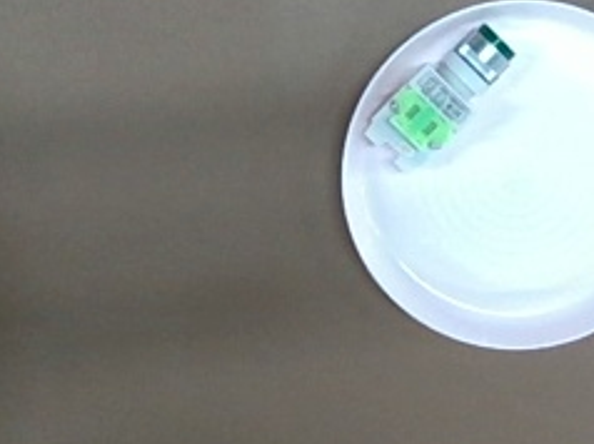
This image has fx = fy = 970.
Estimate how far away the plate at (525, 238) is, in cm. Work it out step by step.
Real size ≈ 18.3 cm
Edge pixels: (520, 1), (520, 347)
Size in pixels = 347 − 1 = 346 px
Depth = focal length × real size ÷ size in pixels = 970 × 18.3 ÷ 346 = 51.3 cm
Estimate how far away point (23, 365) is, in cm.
55.4
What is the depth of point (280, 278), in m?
0.535
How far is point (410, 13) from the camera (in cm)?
49.9
